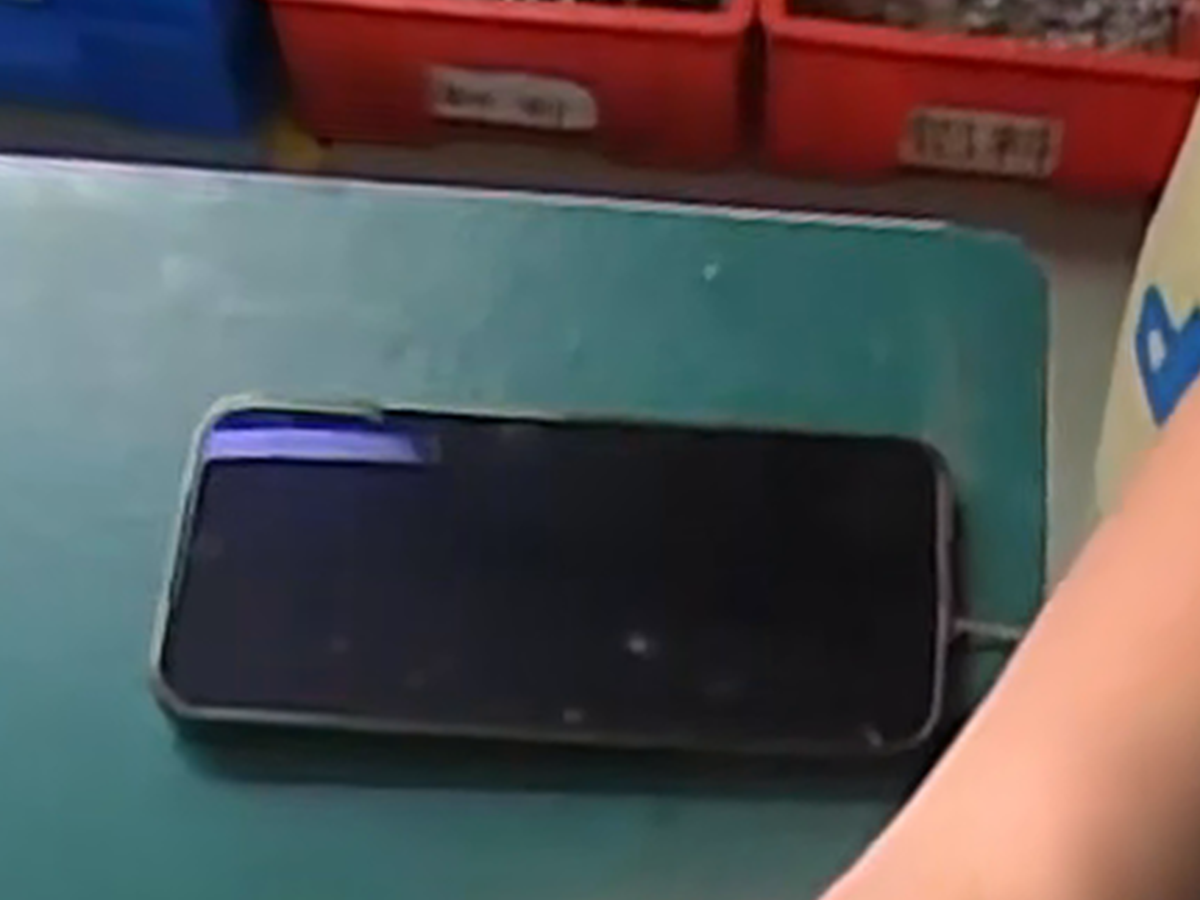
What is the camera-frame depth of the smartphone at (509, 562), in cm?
45.2
